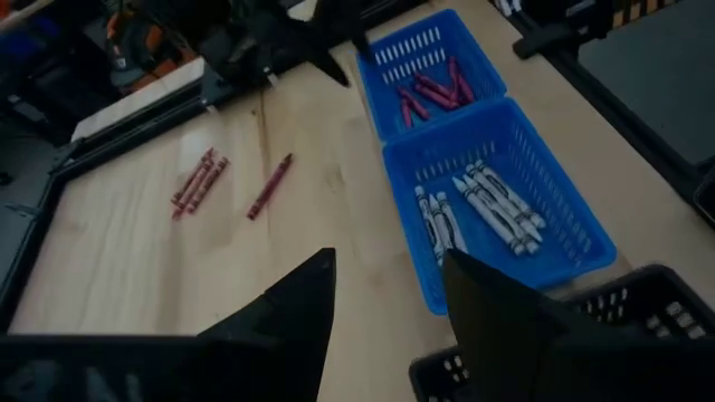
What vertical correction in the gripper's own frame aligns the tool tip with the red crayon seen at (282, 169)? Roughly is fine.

down: 5 cm

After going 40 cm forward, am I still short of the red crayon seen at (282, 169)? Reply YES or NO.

NO

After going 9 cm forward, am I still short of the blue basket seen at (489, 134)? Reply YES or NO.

YES

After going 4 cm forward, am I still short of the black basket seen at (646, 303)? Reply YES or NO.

YES

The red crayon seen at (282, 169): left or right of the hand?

left

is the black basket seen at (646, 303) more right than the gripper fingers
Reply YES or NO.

YES

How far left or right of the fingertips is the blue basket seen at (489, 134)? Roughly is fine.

right: 10 cm

